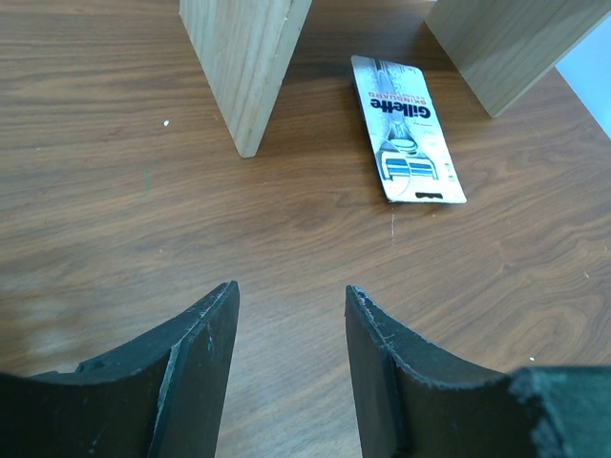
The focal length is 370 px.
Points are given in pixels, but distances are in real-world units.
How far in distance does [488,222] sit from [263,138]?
27.7 centimetres

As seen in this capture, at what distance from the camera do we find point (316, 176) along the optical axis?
0.38 metres

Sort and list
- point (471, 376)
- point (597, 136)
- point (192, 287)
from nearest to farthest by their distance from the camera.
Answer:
point (471, 376) < point (192, 287) < point (597, 136)

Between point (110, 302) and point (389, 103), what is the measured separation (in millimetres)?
351

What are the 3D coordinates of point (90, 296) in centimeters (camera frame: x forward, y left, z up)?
(26.2, 15.8, -4.6)

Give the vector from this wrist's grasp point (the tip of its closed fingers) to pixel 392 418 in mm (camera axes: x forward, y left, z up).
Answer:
(-79, -23, -10)

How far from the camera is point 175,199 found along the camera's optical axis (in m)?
0.32

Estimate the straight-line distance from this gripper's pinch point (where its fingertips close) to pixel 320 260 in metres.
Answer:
0.19

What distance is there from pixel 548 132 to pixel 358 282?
1.473 ft

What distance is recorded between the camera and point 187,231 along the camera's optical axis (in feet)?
1.01

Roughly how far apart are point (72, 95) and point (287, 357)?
0.958ft

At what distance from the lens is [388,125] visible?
417 millimetres

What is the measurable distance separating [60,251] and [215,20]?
0.763 feet

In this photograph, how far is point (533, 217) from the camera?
0.47 m

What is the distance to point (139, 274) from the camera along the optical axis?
0.28 m

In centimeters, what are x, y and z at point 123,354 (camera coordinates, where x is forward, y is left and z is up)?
(7.9, 4.0, -2.6)

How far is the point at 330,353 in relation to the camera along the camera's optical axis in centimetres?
30.5

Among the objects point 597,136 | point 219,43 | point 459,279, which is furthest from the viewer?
point 597,136

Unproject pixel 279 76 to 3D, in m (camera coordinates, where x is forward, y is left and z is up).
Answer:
(0.276, 0.024, 0.115)

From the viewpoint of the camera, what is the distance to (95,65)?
1.131ft

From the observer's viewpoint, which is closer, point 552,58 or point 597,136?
point 552,58

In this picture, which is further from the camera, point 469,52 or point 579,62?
point 579,62

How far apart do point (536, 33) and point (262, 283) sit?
17.99 inches

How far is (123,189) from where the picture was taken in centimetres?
30.4

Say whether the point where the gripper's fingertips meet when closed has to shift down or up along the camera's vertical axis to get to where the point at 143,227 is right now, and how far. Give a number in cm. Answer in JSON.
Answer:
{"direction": "up", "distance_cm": 2.8}

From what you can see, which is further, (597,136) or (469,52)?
(597,136)

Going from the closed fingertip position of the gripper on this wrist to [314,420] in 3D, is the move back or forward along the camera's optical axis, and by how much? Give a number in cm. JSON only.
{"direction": "forward", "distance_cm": 13.0}
